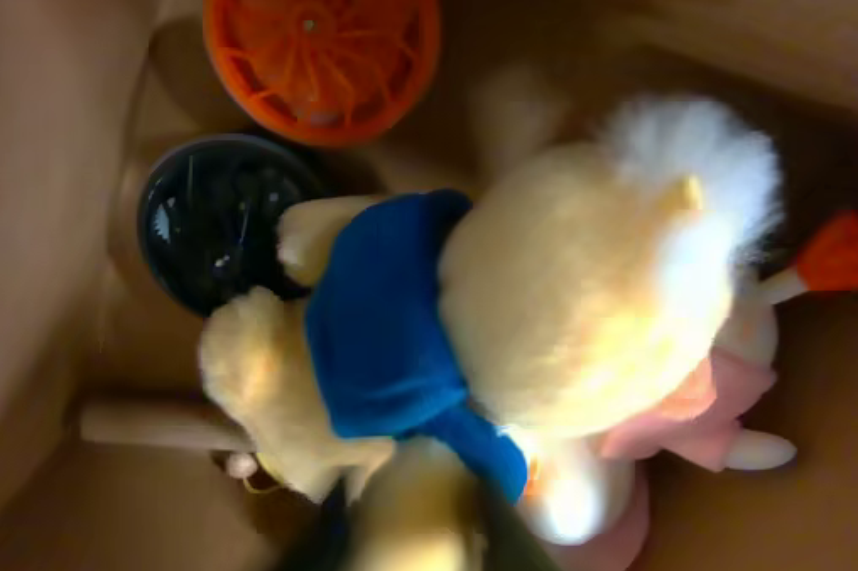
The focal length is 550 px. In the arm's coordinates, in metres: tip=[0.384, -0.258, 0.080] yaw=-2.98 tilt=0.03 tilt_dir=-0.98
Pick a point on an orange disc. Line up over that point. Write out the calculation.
Orange disc: at (323, 54)
Spot straight below the gripper: (415, 492)
Offset right in the image ≈ -0.022 m
Offset up in the image ≈ 0.068 m
Image right, in the arm's axes = (cos(yaw), sin(yaw)) = (cos(-2.98), sin(-2.98)) = (-0.987, -0.161)
Image up, in the arm's axes = (-sin(yaw), cos(yaw)) = (0.161, -0.987)
Move = offset right * image right + offset up * image up = -0.022 * (-0.987, -0.161) + 0.068 * (0.161, -0.987) = (0.033, -0.064) m
New position = tip + move = (0.384, -0.258) + (0.033, -0.064) = (0.417, -0.322) m
Length of the move = sqrt(0.033^2 + (-0.064)^2) = 0.072 m
Lined up before moving (within 0.02 m)? 0.072 >= 0.02, so no
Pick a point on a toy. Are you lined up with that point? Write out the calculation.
Toy: at (556, 330)
Spot straight below the gripper: (415, 492)
Offset right in the image ≈ 0.020 m
Offset up in the image ≈ 0.032 m
Image right, in the arm's axes = (cos(yaw), sin(yaw)) = (cos(-2.98), sin(-2.98)) = (-0.987, -0.161)
Image up, in the arm's axes = (-sin(yaw), cos(yaw)) = (0.161, -0.987)
Move = offset right * image right + offset up * image up = 0.020 * (-0.987, -0.161) + 0.032 * (0.161, -0.987) = (-0.015, -0.035) m
New position = tip + move = (0.384, -0.258) + (-0.015, -0.035) = (0.369, -0.293) m
Length of the move = sqrt((-0.015)^2 + (-0.035)^2) = 0.038 m
Lined up (within 0.02 m)? 0.038 >= 0.02, so no
